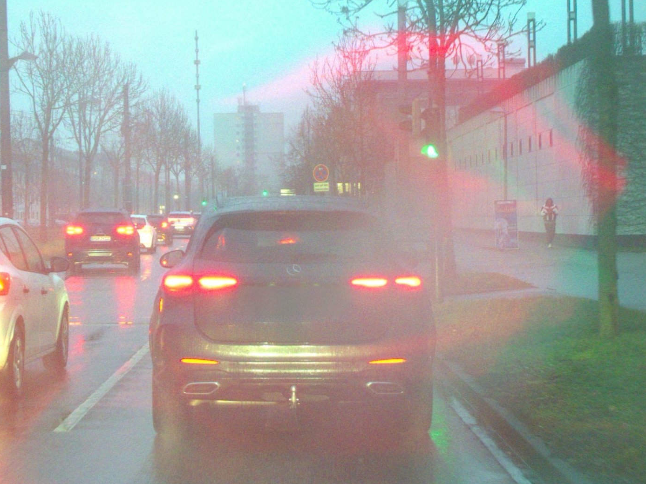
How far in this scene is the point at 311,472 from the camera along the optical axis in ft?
31.1

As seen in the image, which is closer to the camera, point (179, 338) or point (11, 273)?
point (179, 338)

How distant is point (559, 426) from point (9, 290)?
4.35 m

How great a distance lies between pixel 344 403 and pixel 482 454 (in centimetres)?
87

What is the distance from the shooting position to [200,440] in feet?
31.3

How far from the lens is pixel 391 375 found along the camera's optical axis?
31.3ft

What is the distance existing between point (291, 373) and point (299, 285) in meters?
0.52

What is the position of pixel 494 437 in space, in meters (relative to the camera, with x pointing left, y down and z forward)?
(-1.02, 1.15, 9.48)

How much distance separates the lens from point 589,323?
18.3 metres

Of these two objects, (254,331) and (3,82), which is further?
(3,82)

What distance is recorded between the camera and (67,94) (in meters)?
57.7

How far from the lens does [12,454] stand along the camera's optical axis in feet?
38.7

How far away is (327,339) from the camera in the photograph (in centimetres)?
959

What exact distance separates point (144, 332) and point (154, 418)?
1.67 ft

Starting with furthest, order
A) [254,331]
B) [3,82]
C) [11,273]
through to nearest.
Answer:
[3,82] > [11,273] > [254,331]

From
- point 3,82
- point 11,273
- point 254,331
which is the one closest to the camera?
point 254,331

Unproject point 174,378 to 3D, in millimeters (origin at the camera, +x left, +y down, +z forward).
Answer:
(882, 805, 9485)

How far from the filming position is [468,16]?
2689 centimetres

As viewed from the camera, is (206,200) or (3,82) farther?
(3,82)

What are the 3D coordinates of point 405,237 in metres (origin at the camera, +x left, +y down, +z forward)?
(-0.50, -0.03, 9.57)

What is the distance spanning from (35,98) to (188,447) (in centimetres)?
4383

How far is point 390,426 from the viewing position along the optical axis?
9.52m

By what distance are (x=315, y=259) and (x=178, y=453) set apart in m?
1.40
